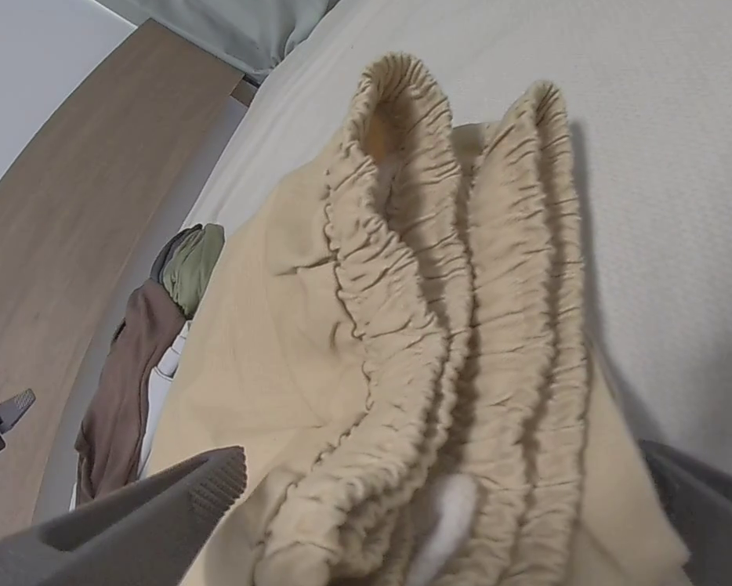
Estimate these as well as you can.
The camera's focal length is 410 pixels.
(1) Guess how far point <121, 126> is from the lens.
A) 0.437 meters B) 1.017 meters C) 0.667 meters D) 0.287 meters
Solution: B) 1.017 meters
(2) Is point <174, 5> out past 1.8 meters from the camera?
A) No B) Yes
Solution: A) No
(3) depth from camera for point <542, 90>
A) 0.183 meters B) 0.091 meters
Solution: B) 0.091 meters
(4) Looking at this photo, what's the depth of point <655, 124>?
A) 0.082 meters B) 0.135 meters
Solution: A) 0.082 meters
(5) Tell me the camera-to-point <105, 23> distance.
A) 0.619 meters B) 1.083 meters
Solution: B) 1.083 meters
